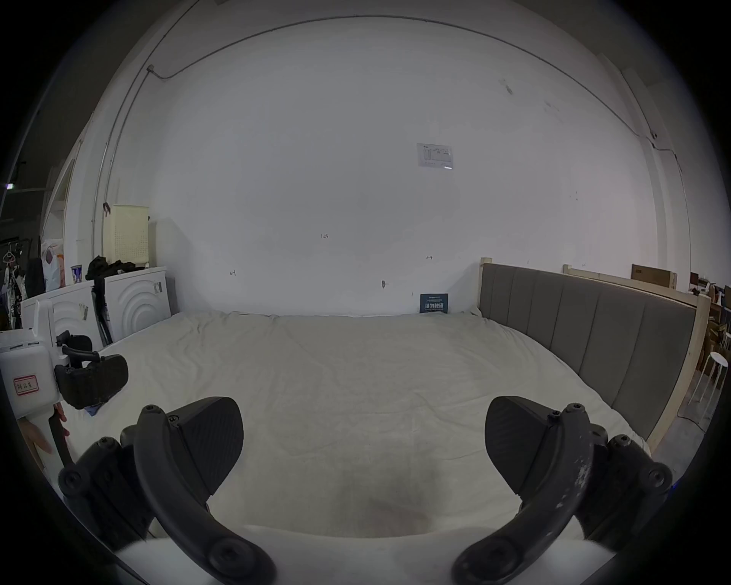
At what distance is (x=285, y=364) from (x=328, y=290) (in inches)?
25.98

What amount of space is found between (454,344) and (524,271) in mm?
429

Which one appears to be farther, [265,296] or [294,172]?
[265,296]

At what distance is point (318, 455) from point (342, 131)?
149.2 cm

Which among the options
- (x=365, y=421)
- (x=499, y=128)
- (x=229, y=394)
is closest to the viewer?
(x=365, y=421)

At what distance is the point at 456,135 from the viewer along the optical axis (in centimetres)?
106.6

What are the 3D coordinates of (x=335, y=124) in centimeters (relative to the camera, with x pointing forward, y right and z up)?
(106.7, -18.4, 104.4)

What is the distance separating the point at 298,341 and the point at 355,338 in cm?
23.6

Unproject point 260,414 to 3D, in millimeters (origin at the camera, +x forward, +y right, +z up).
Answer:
(416, -244, -283)

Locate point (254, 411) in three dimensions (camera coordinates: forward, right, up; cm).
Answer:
(42.2, -26.3, -28.0)

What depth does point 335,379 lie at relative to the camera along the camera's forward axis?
0.587 m

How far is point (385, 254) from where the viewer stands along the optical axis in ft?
4.007

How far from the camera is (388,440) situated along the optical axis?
368 millimetres

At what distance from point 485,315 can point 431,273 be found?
1.295ft

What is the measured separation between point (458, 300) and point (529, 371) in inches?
31.06

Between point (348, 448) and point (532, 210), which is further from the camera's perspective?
point (532, 210)

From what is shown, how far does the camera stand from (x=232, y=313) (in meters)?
1.178

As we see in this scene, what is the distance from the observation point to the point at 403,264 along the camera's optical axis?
48.39 inches

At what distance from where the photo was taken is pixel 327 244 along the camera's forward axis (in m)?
1.214

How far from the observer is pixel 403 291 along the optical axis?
125.7 centimetres

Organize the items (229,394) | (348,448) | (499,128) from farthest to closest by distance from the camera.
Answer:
(499,128)
(229,394)
(348,448)

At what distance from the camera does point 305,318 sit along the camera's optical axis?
114.7cm
